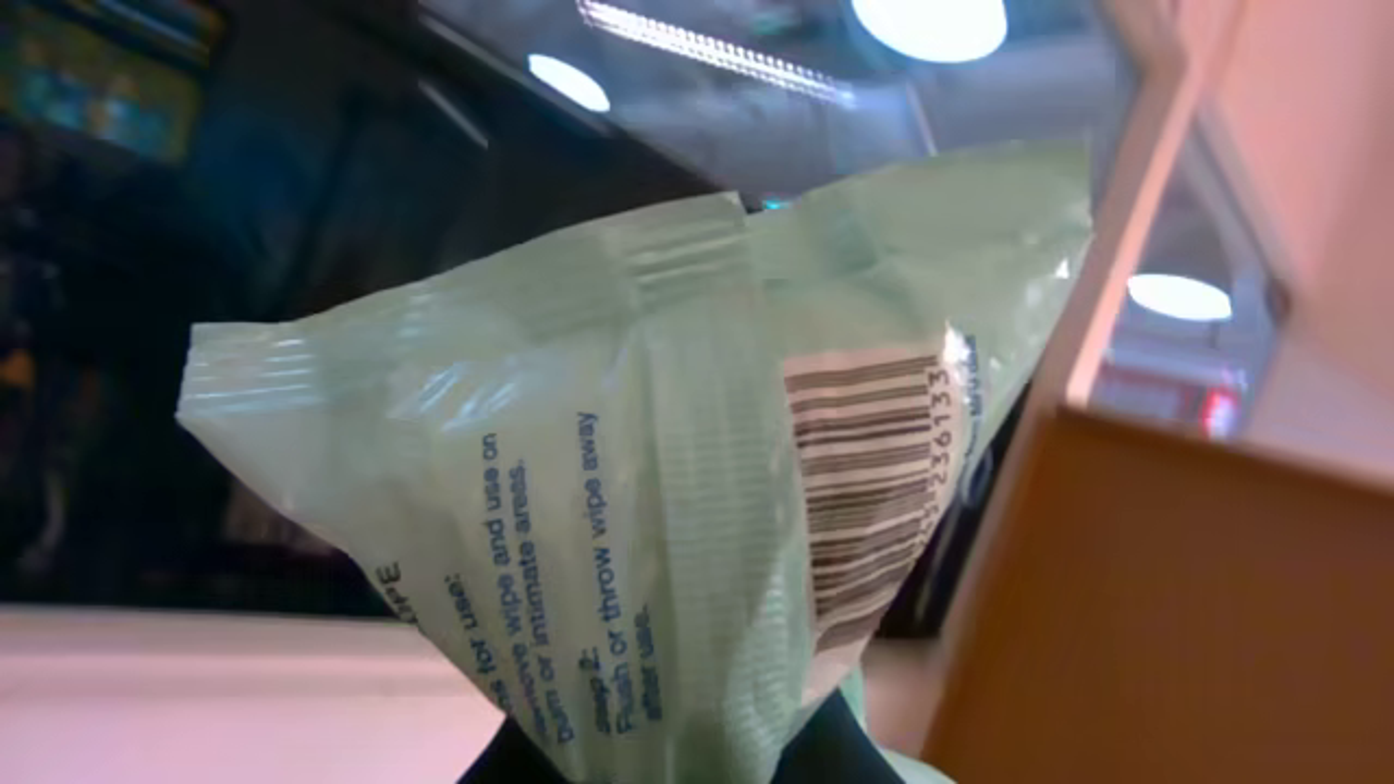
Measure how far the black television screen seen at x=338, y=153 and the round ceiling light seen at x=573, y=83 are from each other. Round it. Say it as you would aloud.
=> Sixteen centimetres
